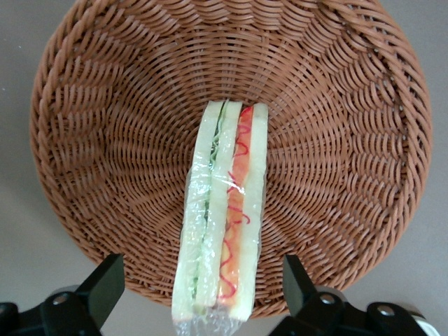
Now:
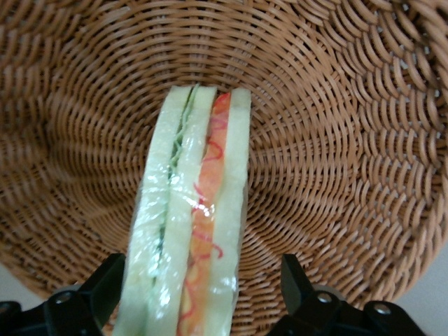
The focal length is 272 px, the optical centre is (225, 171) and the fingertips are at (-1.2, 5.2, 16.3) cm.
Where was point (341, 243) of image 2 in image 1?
[337, 223]
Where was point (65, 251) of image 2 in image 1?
[115, 230]
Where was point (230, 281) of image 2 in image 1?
[255, 239]
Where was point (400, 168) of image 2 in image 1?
[379, 162]
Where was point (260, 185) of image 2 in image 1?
[272, 177]
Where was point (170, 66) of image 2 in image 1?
[206, 86]
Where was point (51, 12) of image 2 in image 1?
[121, 47]
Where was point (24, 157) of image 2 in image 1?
[89, 155]
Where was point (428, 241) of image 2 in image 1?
[400, 215]
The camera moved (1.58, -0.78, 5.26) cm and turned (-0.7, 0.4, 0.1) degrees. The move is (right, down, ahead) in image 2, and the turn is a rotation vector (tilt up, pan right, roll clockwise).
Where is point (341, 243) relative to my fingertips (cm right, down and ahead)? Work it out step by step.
Same point in image 1: (337, 223)
Lens distortion: small
With the camera's turn undone = (337, 223) rotated by (0.7, -0.4, -0.1) degrees = (335, 219)
Parallax in y = 219 − 243 = -24 px
Pixels from centre = 219 − 171 = 48 px
Depth = (focal length × move down − pixels from centre × move ahead) ÷ parallax = (272 × (-0.78) − 48 × 5.26) ÷ (-24) = (-212.16 − 252.48) ÷ (-24) = -464.64 ÷ (-24) = 19.4 cm
Right of the camera = (x − centre x) × depth ÷ focal length = (341 − 225) × 19.4 ÷ 272 = 8.3 cm
Down from the camera = (y − centre y) × depth ÷ focal length = (243 − 171) × 19.4 ÷ 272 = 5.1 cm
Offset = (right, down, depth) − fingertips = (8.3, 5.1, 19.4) − (-1.2, 5.2, 16.3) = (9.5, -0.1, 3.1) cm
Is that point where the fingertips would close? no
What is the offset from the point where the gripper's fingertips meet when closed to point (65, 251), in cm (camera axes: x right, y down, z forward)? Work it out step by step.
Same point in image 1: (115, 230)
Lens distortion: small
With the camera's turn undone = (115, 230) rotated by (0.7, -0.4, -0.1) degrees = (113, 227)
Parallax in x = 113 − 65 = 48 px
Pixels from centre = 113 − 225 = -112 px
Depth = (focal length × move right − pixels from centre × move ahead) ÷ parallax = (272 × 1.58 − (-112) × 5.26) ÷ 48 = (429.76 − (-589.12)) ÷ 48 = 1018.88 ÷ 48 = 21.2 cm
Right of the camera = (x − centre x) × depth ÷ focal length = (65 − 225) × 21.2 ÷ 272 = -12.5 cm
Down from the camera = (y − centre y) × depth ÷ focal length = (251 − 171) × 21.2 ÷ 272 = 6.2 cm
Offset = (right, down, depth) − fingertips = (-12.5, 6.2, 21.2) − (-1.2, 5.2, 16.3) = (-11.3, 1.0, 4.9) cm
Is that point where the fingertips would close? no
